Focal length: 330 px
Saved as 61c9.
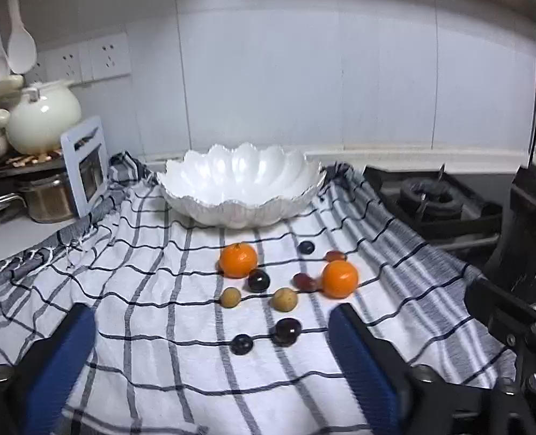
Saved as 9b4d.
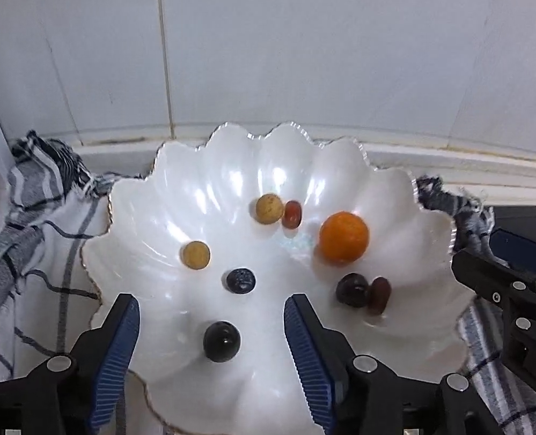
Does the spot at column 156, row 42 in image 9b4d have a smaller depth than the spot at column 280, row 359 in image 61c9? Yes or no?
yes
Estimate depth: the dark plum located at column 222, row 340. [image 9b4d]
approx. 21.0cm
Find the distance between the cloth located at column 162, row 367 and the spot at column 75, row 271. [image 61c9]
approx. 22.4cm
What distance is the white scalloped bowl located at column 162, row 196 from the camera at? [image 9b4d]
approx. 26.9cm
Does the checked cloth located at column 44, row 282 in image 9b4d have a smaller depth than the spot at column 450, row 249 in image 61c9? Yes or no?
yes
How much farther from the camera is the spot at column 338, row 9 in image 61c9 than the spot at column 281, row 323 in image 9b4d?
34.4cm
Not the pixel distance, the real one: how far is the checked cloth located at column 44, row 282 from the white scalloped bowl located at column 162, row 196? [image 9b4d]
approx. 13.1cm
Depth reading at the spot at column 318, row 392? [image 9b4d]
approx. 7.9cm
